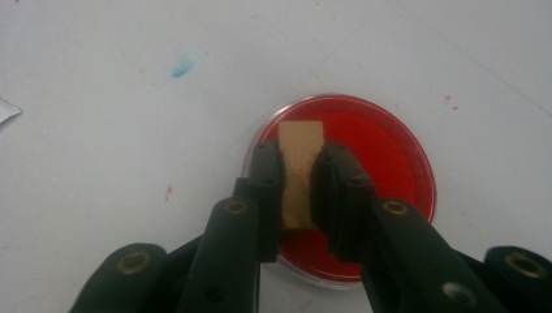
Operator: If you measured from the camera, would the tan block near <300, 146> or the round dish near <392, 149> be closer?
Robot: The tan block
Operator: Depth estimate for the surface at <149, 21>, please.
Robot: 14.7 cm
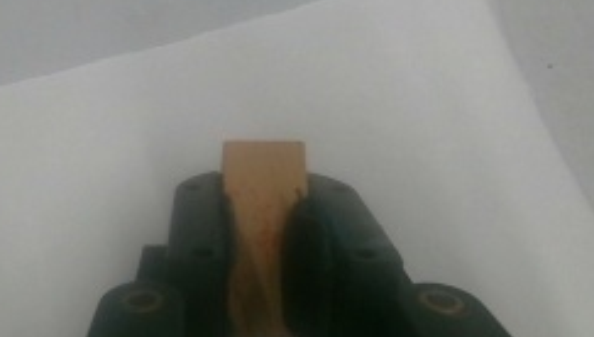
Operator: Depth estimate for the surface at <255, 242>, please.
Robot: 9.2 cm
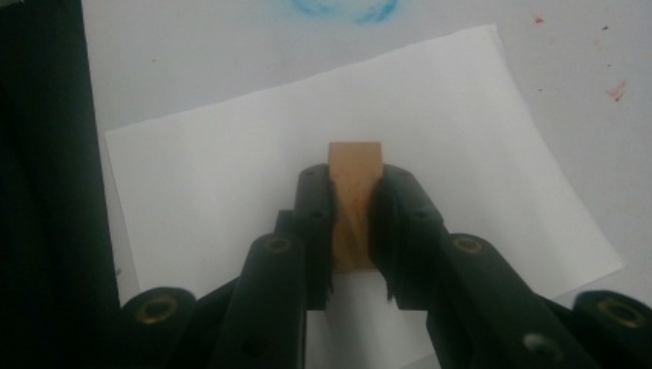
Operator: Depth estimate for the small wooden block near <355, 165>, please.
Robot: 9.3 cm
